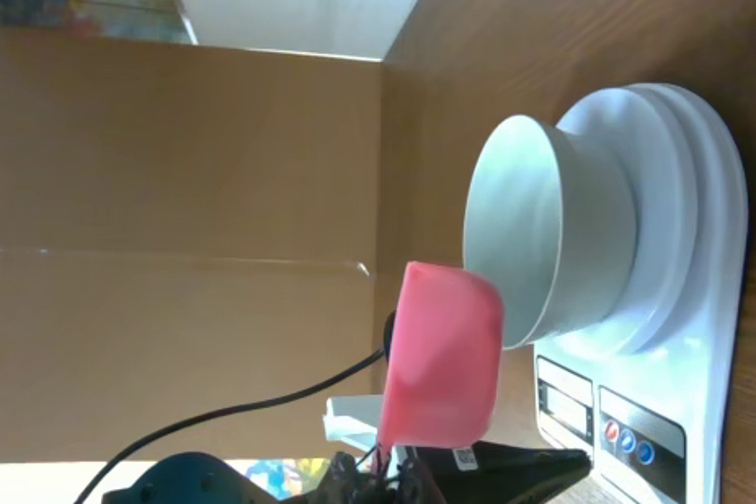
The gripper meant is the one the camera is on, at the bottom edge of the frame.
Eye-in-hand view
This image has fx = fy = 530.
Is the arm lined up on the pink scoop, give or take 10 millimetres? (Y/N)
N
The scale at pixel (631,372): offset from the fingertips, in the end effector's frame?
123 millimetres to the right, 80 millimetres down, 157 millimetres forward
